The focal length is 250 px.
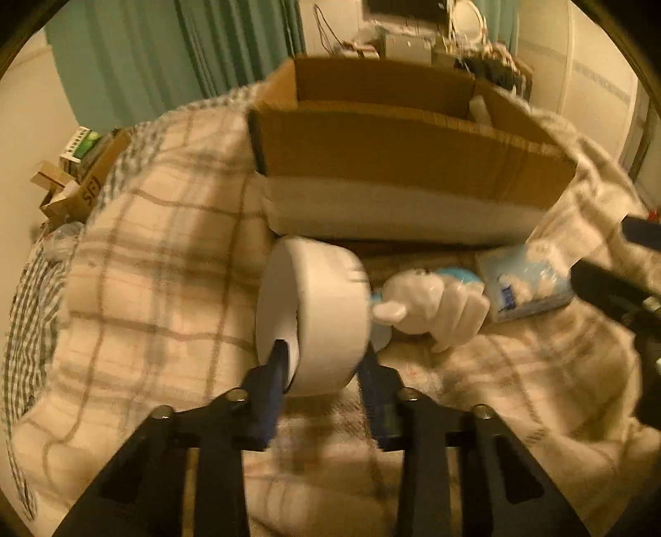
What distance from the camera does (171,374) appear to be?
5.06 inches

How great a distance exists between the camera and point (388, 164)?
0.116m

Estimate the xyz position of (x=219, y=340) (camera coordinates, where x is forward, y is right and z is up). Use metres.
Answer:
(0.147, -0.063, -0.036)

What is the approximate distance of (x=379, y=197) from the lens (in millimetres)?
136

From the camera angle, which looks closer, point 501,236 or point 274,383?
point 274,383

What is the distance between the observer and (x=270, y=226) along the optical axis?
0.550ft

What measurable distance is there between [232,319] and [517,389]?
0.600 feet

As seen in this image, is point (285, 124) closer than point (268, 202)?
Yes

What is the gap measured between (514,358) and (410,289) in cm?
8.5

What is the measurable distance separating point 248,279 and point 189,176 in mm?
114

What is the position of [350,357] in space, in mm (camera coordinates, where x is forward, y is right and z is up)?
(104, 13, -31)

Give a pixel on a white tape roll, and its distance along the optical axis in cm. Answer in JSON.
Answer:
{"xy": [318, 314], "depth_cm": 10.0}

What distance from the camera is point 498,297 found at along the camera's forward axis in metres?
0.134

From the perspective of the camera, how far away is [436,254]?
0.576 feet

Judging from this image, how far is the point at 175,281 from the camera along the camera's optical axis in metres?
0.157

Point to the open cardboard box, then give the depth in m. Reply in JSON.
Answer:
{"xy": [405, 161], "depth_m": 0.114}

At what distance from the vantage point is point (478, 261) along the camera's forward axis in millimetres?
159

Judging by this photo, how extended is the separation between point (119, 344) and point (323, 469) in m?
0.148

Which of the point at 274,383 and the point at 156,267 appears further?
the point at 156,267
